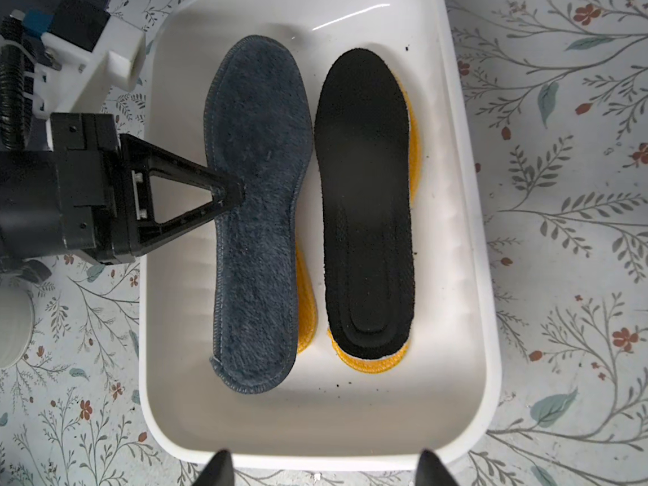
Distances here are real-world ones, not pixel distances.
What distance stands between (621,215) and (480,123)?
111mm

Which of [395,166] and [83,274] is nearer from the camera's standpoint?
[395,166]

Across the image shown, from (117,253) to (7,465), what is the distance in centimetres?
38.6

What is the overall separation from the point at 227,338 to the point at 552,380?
21.7 cm

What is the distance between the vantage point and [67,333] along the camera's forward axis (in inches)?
16.38

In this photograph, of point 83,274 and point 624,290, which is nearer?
point 624,290

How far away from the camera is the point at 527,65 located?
28.7cm

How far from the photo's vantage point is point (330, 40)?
344mm

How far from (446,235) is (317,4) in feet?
0.677

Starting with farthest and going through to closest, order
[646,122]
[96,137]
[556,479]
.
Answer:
1. [646,122]
2. [556,479]
3. [96,137]

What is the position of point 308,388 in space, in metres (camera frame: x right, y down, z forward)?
(-0.013, 0.108, 0.298)

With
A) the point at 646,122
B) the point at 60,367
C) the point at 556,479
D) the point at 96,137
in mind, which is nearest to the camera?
the point at 96,137

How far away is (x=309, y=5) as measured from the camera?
1.055 ft

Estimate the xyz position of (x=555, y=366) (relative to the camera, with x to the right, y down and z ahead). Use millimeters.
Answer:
(150, 75, 243)

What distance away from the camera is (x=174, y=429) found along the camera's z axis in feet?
0.870

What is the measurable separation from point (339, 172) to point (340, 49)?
0.390 feet

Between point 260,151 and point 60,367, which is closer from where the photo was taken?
point 260,151

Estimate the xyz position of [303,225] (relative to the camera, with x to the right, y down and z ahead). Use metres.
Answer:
(-0.018, -0.014, 0.324)

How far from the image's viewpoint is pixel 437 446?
198 millimetres

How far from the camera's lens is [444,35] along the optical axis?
0.780 ft

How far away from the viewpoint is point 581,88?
27.0cm

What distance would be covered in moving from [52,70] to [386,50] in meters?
0.244

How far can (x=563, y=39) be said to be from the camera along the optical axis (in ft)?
0.922
